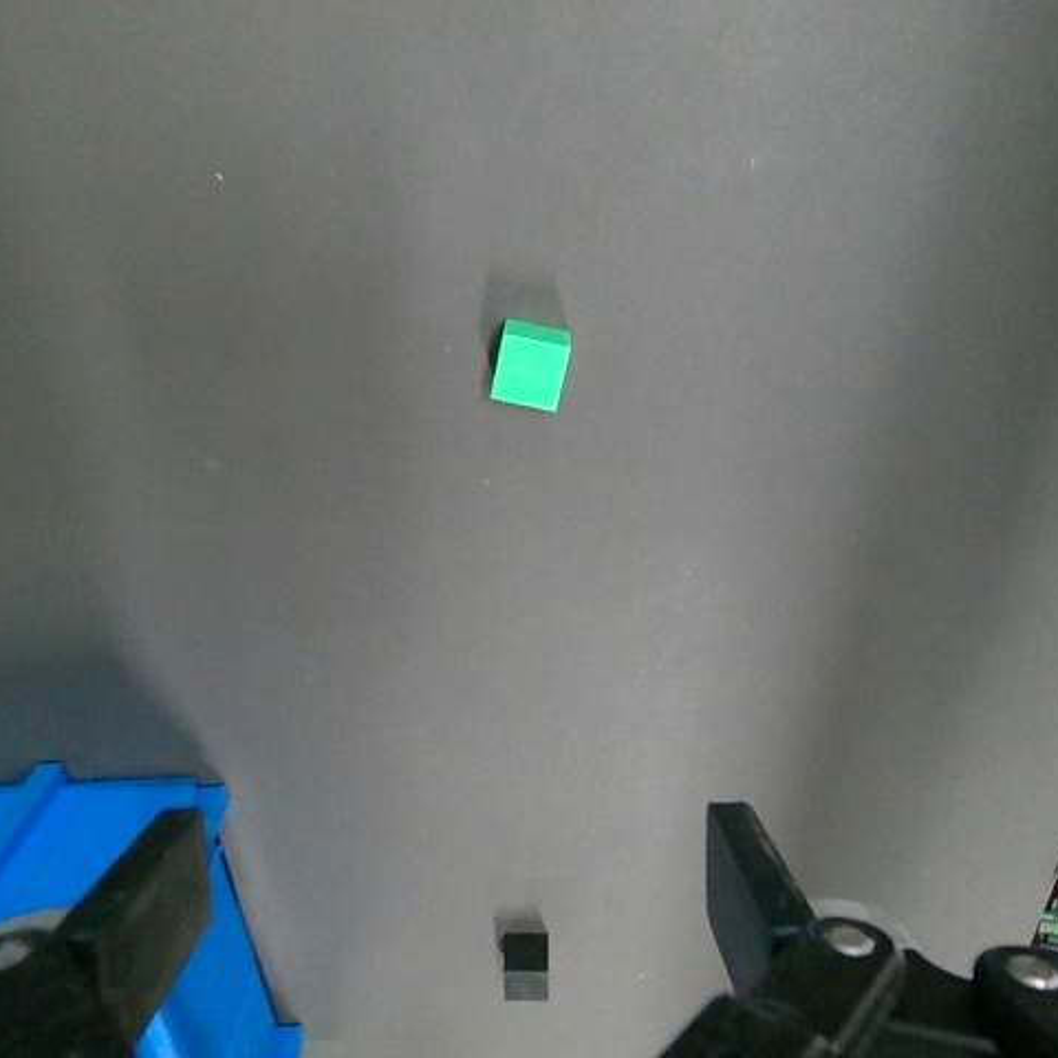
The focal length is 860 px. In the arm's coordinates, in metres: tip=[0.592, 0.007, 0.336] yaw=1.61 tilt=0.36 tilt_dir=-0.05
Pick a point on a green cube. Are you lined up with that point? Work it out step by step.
Green cube: pixel (530, 366)
Going straight down, the gripper lands at: (510, 402)
Gap right in the image ≈ 0.011 m
Gap up in the image ≈ 0.019 m
Image right, in the arm's axes = (cos(yaw), sin(yaw)) = (cos(1.61), sin(1.61)) = (-0.039, 0.999)
Image up, in the arm's axes = (-sin(yaw), cos(yaw)) = (-0.999, -0.039)
Move = gap right × image right + gap up × image up = 0.011 × (-0.039, 0.999) + 0.019 × (-0.999, -0.039) = (-0.019, 0.010) m
Goal = tip + move = (0.592, 0.007) + (-0.019, 0.010) = (0.573, 0.017) m
Distance to move = √((-0.019)² + 0.010²) = 0.021 m
Lined up (within 0.02 m)? 0.021 ≥ 0.02, so no
